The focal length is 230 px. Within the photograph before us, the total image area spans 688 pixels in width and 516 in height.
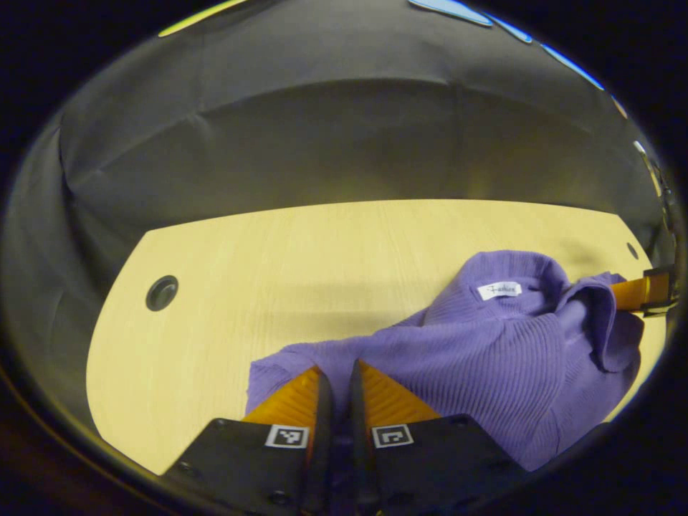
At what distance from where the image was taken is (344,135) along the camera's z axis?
0.815ft

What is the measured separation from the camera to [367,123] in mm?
233

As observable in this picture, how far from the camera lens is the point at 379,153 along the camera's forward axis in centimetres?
26.4

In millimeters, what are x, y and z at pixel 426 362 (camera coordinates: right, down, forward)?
(56, 79, 132)

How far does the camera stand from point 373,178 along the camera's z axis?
29.4 centimetres

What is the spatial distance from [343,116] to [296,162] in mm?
96

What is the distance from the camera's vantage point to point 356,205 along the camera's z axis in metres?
0.305

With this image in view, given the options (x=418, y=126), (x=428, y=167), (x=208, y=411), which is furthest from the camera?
(x=428, y=167)

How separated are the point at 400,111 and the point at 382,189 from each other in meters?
0.129

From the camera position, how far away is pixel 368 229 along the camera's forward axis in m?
0.267

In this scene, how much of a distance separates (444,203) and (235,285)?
0.297 m

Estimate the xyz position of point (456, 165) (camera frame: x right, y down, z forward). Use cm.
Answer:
(15.3, -14.5, 26.3)

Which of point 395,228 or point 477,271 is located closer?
point 477,271

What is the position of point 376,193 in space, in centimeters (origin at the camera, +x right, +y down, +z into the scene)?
(4.6, -10.4, 31.2)

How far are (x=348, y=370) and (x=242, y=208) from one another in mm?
324

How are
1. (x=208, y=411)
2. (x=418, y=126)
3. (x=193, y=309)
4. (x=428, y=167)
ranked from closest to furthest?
1. (x=208, y=411)
2. (x=193, y=309)
3. (x=418, y=126)
4. (x=428, y=167)

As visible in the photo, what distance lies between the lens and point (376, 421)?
6.9 cm

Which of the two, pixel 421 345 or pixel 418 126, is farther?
pixel 418 126

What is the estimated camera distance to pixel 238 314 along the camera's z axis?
0.625ft

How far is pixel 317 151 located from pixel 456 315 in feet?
0.867

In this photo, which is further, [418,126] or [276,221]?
[276,221]

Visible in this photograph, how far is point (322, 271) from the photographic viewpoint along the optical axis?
0.738 ft

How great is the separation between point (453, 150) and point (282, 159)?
23.0 cm
